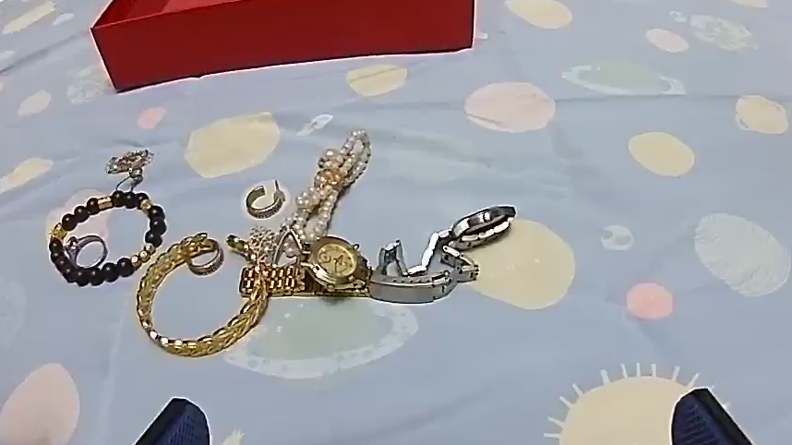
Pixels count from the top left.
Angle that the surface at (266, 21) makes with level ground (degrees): 88
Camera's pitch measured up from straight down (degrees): 42
